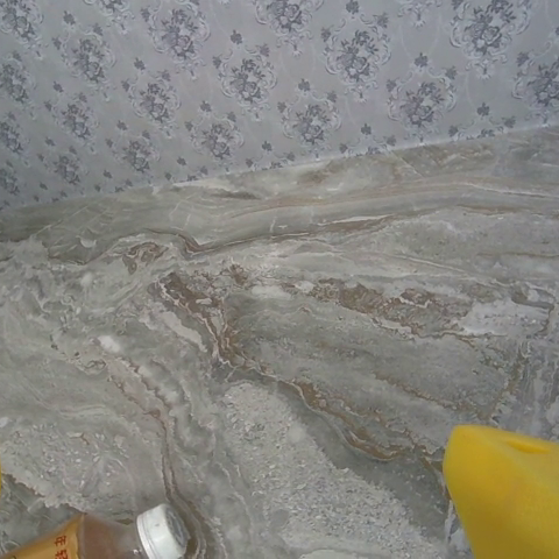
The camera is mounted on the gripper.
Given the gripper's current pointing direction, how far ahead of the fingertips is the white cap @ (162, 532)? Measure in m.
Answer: 0.096
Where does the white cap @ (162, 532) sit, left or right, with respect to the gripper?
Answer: left
